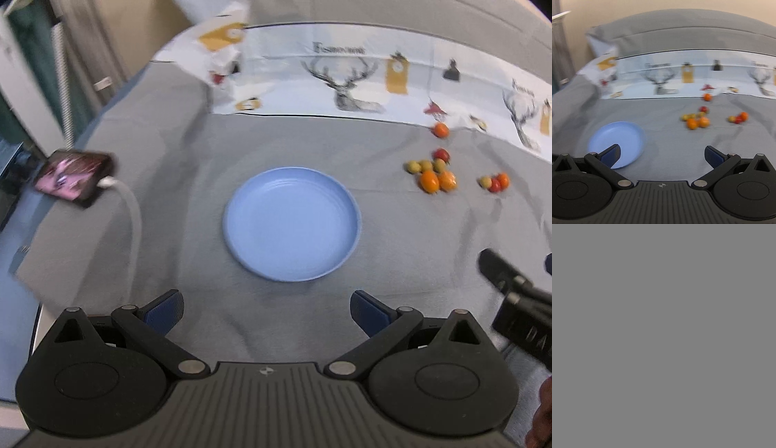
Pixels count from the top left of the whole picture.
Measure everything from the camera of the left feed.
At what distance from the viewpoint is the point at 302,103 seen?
1.766ft

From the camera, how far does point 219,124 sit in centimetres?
50.9

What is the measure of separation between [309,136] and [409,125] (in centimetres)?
23.9

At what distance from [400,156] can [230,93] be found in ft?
1.38

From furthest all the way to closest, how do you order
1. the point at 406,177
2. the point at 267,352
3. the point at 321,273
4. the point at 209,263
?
the point at 406,177
the point at 209,263
the point at 321,273
the point at 267,352

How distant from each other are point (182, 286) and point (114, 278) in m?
0.11

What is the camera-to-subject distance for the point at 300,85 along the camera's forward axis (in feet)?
1.85

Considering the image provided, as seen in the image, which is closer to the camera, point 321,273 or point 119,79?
point 321,273

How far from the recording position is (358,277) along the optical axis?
335 mm

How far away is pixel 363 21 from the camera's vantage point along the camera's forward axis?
41.7 centimetres

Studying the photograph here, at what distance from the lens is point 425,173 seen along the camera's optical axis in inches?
15.24

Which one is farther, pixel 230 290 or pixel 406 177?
pixel 406 177

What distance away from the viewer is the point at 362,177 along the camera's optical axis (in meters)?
0.42

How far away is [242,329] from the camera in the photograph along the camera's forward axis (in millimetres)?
312

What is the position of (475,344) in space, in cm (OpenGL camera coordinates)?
(7.3, -4.1, -6.2)

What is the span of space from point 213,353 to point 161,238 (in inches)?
6.76

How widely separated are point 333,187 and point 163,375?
37.4 centimetres

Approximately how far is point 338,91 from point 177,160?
42.9 centimetres

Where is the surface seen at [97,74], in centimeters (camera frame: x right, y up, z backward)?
(-53.8, 48.8, -55.6)

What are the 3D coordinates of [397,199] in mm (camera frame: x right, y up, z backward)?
(214, 52, -391)

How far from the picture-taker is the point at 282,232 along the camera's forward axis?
375 millimetres

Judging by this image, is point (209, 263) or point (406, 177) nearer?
point (209, 263)

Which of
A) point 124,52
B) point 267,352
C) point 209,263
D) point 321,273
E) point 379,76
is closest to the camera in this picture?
point 267,352
